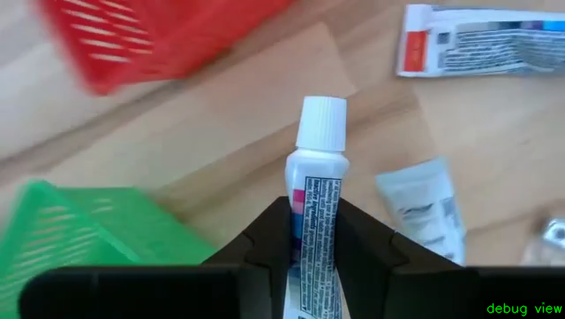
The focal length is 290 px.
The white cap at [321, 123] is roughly 0.016 metres across.
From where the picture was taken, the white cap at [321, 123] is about 0.095 metres away.
